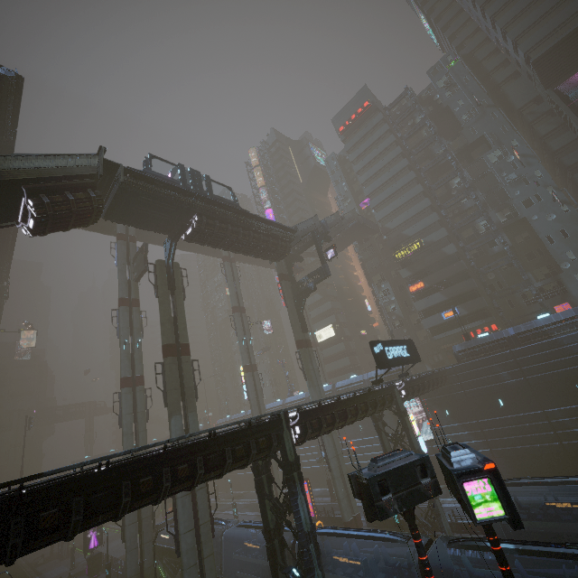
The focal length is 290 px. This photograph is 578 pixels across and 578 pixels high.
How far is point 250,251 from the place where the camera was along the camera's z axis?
30531 mm

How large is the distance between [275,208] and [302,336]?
47190 millimetres

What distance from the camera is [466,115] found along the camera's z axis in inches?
1869

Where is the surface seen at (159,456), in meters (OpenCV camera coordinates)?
(-4.73, 6.11, 10.55)

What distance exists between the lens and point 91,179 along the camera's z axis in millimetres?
19703

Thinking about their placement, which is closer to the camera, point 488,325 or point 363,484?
point 363,484

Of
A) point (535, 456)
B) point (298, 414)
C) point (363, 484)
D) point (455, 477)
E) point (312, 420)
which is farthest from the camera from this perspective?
point (535, 456)

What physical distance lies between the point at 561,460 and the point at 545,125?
43218 mm

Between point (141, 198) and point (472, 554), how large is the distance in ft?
112

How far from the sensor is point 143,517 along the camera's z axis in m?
25.8

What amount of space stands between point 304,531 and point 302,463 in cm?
3791

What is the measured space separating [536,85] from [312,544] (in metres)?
59.8

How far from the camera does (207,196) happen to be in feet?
81.5

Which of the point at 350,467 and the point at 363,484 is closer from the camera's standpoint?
the point at 363,484

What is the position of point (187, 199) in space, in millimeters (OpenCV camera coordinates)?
(-8366, -7399, 23797)

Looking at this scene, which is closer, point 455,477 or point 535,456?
point 455,477

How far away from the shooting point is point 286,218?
230 ft

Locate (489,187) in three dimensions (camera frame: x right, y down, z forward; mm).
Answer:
(30521, -15502, 44094)

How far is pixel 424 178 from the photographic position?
164 ft

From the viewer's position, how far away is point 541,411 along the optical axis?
28078 millimetres

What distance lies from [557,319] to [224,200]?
34.3m

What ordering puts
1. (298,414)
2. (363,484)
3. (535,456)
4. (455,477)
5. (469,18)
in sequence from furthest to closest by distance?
(469,18), (535,456), (298,414), (363,484), (455,477)

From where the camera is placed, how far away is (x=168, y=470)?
35.0 ft
